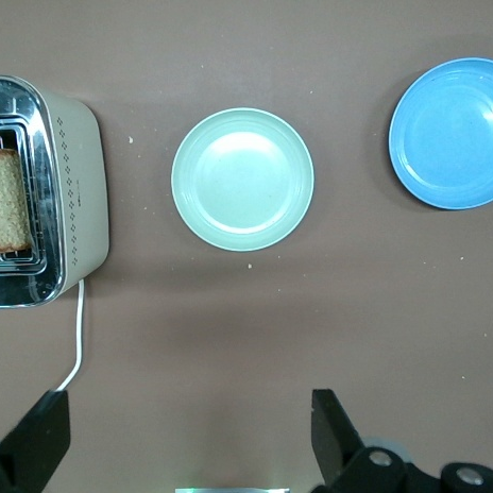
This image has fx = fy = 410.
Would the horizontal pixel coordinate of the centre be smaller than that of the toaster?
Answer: no
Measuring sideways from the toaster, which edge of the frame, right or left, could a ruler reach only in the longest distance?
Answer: right
